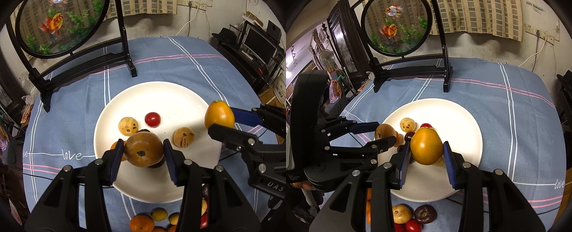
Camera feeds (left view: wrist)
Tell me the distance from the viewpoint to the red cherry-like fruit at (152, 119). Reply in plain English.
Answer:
21.1 cm.
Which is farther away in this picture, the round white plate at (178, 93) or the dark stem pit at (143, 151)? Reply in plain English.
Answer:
The round white plate is further.
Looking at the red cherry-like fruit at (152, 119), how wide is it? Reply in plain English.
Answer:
roughly 3.2 cm
